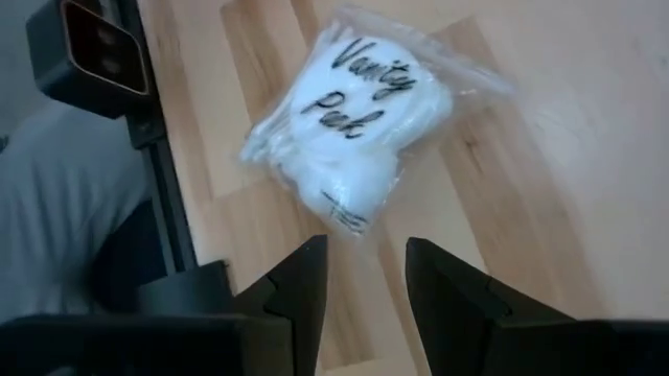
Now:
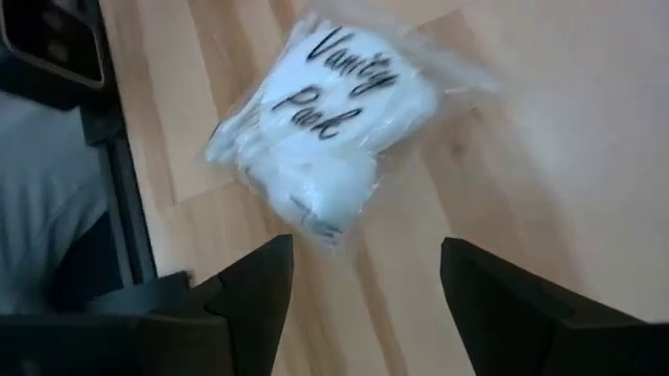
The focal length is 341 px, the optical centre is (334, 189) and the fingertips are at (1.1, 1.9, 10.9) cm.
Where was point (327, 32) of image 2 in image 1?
[350, 42]
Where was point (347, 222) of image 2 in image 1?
[372, 212]
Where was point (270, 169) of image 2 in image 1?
[300, 167]
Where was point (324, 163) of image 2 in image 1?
[350, 160]
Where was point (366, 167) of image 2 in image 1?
[388, 163]
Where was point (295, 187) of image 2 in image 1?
[324, 182]
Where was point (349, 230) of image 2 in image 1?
[374, 219]
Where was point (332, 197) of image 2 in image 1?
[359, 191]
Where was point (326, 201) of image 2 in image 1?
[353, 194]
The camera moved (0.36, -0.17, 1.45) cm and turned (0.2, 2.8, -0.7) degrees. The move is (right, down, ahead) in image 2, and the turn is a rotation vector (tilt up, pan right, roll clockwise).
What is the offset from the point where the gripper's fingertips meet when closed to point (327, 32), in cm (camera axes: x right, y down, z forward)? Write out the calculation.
In image 1: (350, 42)
Lens distortion: small, but the parallax is too slight for a reliable depth
Estimated depth ≈ 14.1 cm
Right of the camera = (x - centre x) * depth / focal length = (327 - 334) * 14.1 / 341 = -0.3 cm
Down from the camera = (y - centre y) * depth / focal length = (32 - 189) * 14.1 / 341 = -6.5 cm
Offset = (right, down, depth) - fingertips = (-0.3, -6.5, 14.1) - (1.1, 1.9, 10.9) = (-1.4, -8.4, 3.2) cm
If I closed now, would that point be between the fingertips? no
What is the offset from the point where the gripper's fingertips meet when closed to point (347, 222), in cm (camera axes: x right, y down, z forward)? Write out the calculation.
In image 1: (372, 212)
Lens distortion: small
Without the rotation = (372, 212) rotated by (-0.2, -2.8, 0.7) degrees = (355, 213)
Disparity in y = 213 - 222 = -9 px, too small to triangulate
Estimated depth ≈ 11.9 cm
Right of the camera = (x - centre x) * depth / focal length = (347 - 334) * 11.9 / 341 = 0.5 cm
Down from the camera = (y - centre y) * depth / focal length = (222 - 189) * 11.9 / 341 = 1.2 cm
Offset = (right, down, depth) - fingertips = (0.5, 1.2, 11.9) - (1.1, 1.9, 10.9) = (-0.6, -0.7, 1.0) cm
If I closed now, would that point be between the fingertips? maybe
